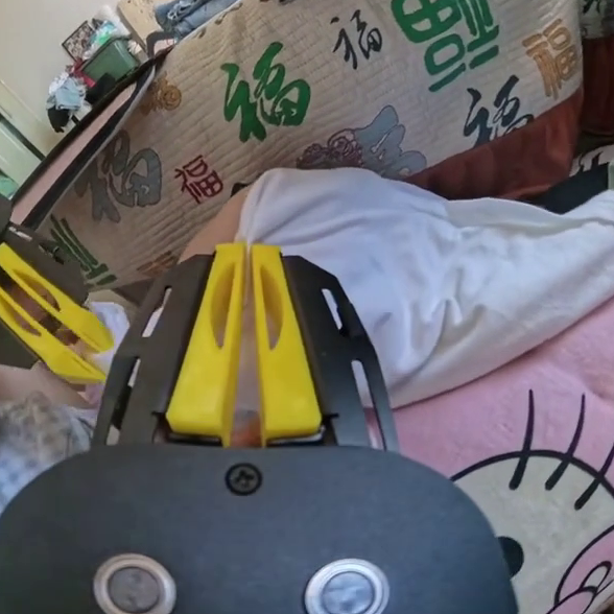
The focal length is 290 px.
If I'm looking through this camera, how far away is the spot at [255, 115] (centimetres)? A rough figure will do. I'd say 33 cm.
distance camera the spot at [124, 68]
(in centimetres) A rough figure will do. I'd say 160 cm.
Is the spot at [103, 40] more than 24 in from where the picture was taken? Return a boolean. True
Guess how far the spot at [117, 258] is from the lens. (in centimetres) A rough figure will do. 47 cm.
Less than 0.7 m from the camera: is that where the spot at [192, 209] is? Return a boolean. True
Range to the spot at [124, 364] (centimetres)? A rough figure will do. Its depth is about 7 cm.
